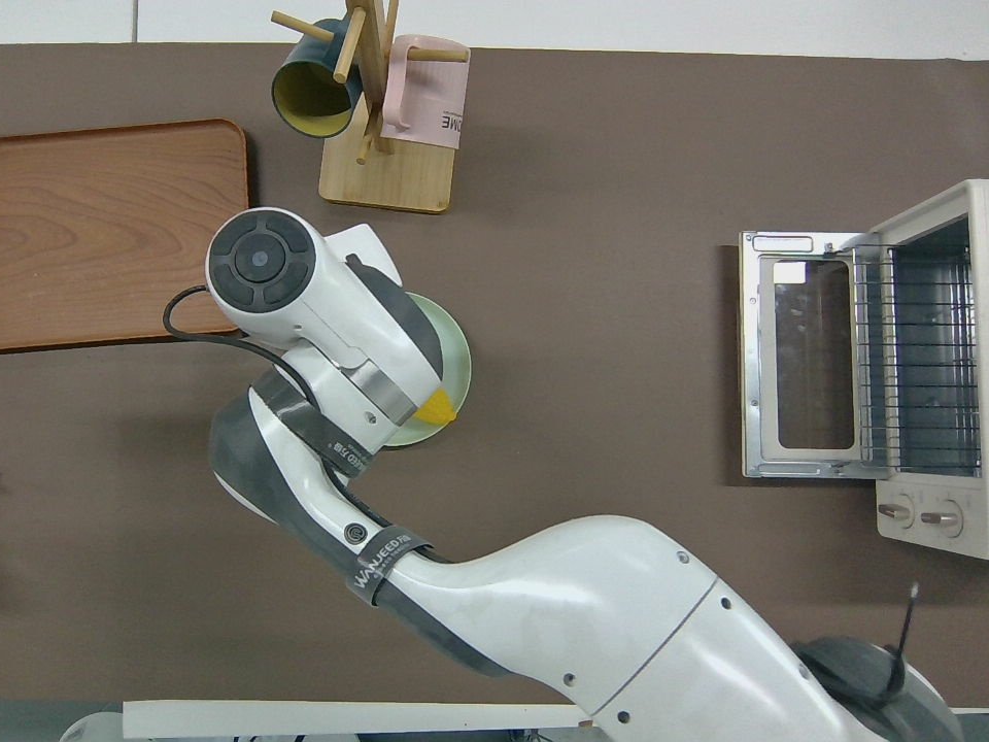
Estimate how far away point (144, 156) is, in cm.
87.0
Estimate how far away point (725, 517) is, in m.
0.84
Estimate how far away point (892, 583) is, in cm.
83.7
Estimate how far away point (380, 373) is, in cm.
45.9
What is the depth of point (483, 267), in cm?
86.6
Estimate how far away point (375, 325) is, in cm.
45.6
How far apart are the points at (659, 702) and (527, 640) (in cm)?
7.2
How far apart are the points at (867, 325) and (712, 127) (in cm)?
30.2
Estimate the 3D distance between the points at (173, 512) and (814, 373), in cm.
78.4
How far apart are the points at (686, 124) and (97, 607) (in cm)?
91.6
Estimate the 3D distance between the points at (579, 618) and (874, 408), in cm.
61.6
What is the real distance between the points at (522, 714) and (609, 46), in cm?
81.7
